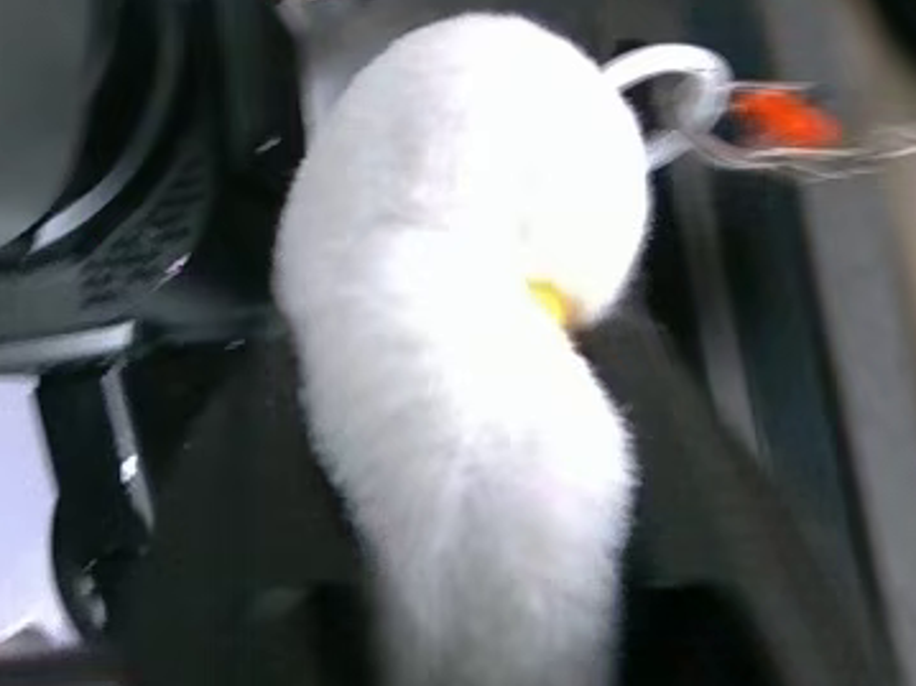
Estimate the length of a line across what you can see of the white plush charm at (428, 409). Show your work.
Actual size ~ 2.0 cm
Edge pixels: (305, 403), (620, 420)
Size in pixels = sqrt((620 - 305)**2 + (420 - 403)**2) = 315 px
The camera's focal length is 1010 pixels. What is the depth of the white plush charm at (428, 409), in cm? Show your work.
Depth = focal length * actual size / size in pixels = 1010 * 2.0 / 315 = 6.4 cm
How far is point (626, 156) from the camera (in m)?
0.077
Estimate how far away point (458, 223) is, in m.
0.069
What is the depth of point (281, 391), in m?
0.069
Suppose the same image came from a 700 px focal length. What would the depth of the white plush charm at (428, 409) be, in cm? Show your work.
Depth = focal length * actual size / size in pixels = 700 * 2.0 / 315 = 4.4 cm
